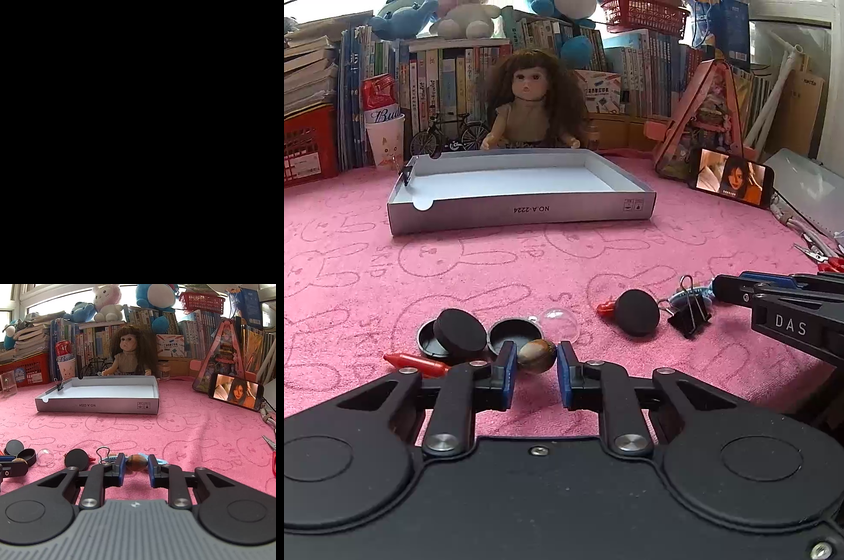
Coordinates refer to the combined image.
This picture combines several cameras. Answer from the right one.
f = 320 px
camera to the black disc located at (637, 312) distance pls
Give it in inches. 8.4 in or so.
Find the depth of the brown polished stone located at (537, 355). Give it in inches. Close to 5.9 in.
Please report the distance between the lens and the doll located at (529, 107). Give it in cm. Approximately 51.3 cm.
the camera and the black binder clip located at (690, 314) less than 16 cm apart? Nope.
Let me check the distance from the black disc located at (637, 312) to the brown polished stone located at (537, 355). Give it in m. Straight line: 0.090 m.
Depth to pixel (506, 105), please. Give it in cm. I'd say 51.9 cm.
